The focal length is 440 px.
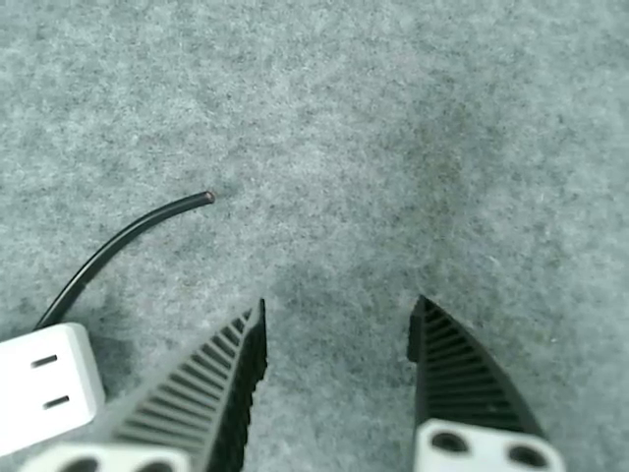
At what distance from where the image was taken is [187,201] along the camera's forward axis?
0.455 feet

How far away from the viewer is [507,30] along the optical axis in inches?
6.10

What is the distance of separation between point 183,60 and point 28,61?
0.169 feet

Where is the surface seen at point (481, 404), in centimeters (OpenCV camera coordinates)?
(3.2, 3.1, 8.4)

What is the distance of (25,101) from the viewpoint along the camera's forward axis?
0.479 ft

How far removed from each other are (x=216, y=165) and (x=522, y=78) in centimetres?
10.9

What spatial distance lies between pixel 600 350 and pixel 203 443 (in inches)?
5.08

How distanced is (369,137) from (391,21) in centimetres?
4.2

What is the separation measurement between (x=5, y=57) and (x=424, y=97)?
141 millimetres

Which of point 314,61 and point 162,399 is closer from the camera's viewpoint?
point 162,399

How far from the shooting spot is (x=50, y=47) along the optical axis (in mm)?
149

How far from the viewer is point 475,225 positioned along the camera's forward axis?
0.479 ft

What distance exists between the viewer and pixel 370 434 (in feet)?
0.444

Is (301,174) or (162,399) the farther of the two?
(301,174)

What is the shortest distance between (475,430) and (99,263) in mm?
115

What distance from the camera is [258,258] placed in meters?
0.141

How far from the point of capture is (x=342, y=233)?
14.4cm

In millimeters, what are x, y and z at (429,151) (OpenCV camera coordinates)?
(39, -29, 149)

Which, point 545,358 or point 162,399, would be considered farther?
point 545,358

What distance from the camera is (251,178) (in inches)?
5.71

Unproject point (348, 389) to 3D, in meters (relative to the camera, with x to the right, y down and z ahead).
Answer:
(0.011, 0.047, 0.137)
